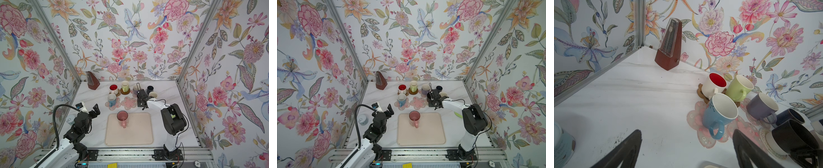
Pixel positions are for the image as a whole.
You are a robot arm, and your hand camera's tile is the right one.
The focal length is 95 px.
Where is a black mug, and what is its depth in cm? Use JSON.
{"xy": [792, 136], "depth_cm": 29.9}
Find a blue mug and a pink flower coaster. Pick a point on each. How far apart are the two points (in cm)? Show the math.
Blue mug: at (715, 117), depth ≈ 25.8 cm
Pink flower coaster: at (695, 123), depth ≈ 32.0 cm
Difference in the image plane ≈ 6.5 cm
Depth difference = 32.0 - 25.8 = 6.2 cm
Straight-line distance = sqrt(difference in the image plane^2 + depth difference^2) = sqrt(6.5^2 + 6.2^2) = 9.0 cm
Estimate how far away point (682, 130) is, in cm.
29.2
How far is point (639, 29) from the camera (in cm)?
52.5
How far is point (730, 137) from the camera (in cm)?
33.0
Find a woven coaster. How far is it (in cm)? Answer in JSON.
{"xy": [763, 135], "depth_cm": 38.1}
